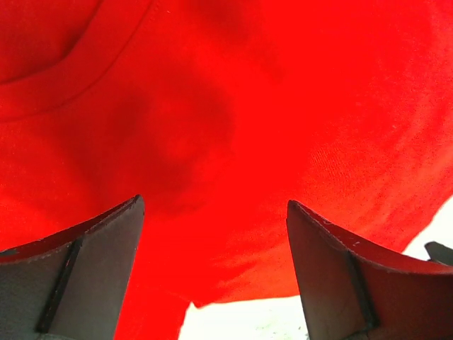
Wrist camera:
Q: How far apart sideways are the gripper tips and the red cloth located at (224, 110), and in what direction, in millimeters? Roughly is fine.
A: 4 to the right
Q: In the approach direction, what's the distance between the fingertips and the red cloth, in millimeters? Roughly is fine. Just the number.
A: 60
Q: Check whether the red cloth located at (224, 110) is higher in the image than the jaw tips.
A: yes
